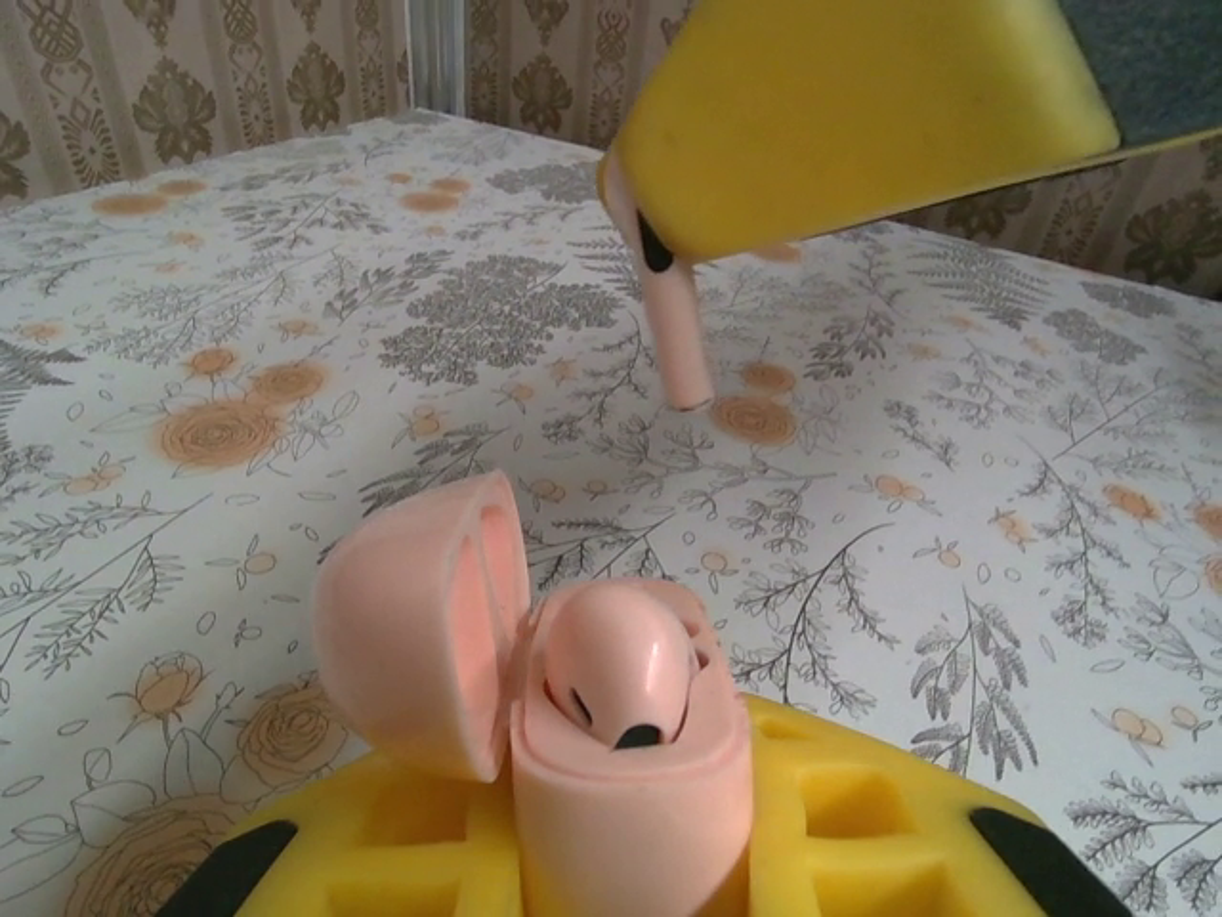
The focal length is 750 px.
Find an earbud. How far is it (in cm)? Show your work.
Position in the image: (621, 667)
Edges: (599, 740), (639, 589)
Span in pixels = √((639 - 599)² + (740 - 589)²) = 156 px
Actual span ≈ 1.3 cm
Depth = focal length · actual span / span in pixels = 750 · 1.3 / 156 = 6.2 cm
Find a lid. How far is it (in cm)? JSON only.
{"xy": [422, 597], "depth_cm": 5.5}
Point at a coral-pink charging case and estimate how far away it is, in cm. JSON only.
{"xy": [430, 644], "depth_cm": 5.3}
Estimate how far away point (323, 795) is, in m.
0.067
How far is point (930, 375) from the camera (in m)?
0.386
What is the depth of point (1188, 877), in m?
0.186
